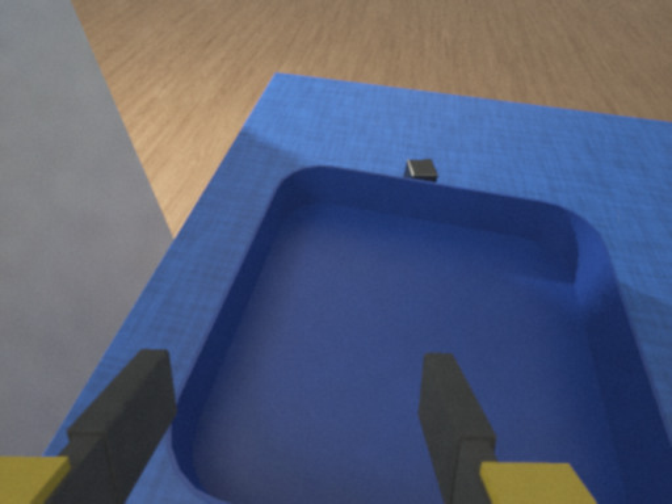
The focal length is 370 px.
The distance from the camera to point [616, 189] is 40.3cm.
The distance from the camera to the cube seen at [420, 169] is 36.8cm.
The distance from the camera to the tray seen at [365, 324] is 28.2cm.
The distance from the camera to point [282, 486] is 21.3cm.
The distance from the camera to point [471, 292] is 30.5cm.
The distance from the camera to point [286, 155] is 41.6cm.
